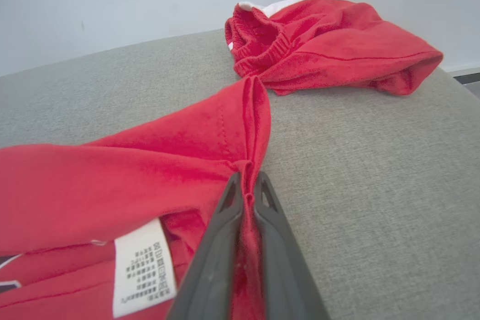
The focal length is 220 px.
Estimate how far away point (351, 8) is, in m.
0.22
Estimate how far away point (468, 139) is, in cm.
16.4
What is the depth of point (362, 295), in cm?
11.1
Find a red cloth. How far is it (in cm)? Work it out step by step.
Position in the image: (324, 44)
Edge pixels: (233, 46), (430, 45)
Span in the image = √((430 − 233)² + (46 − 45)²) = 197 px
Real span ≈ 17.2 cm
Depth = focal length × real span / span in the image = 220 × 17.2 / 197 = 19.2 cm
